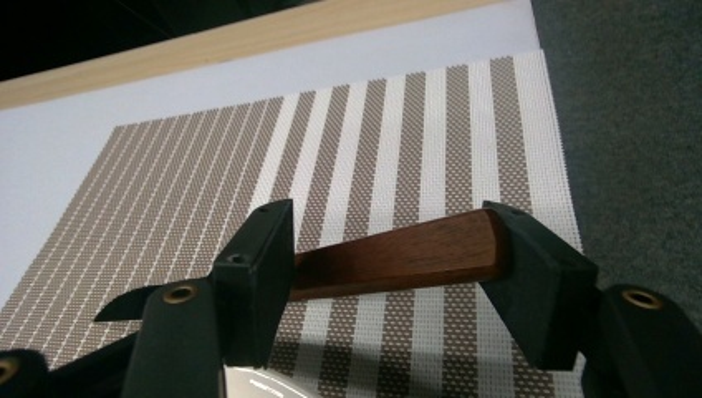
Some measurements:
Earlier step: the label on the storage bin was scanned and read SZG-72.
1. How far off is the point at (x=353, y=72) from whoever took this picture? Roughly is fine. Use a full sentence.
The distance from the camera to the point at (x=353, y=72) is 22 centimeters.
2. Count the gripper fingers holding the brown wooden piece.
There are two gripper fingers.
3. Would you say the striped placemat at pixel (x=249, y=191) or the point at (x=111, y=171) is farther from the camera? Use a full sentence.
Depth comparison of the striped placemat at pixel (x=249, y=191) and the point at (x=111, y=171): the farther is the point at (x=111, y=171).
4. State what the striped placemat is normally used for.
It is normally used to protect a table and set dishes and cutlery on during a meal.
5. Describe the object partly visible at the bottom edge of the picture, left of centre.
It is the curved rim of a shiny, cream-coloured dish-like object.
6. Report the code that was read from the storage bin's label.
SZG-72
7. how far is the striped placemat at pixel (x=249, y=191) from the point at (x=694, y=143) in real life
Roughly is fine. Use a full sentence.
The real-world distance between the point at (x=694, y=143) and the striped placemat at pixel (x=249, y=191) is approximately 110 centimeters.
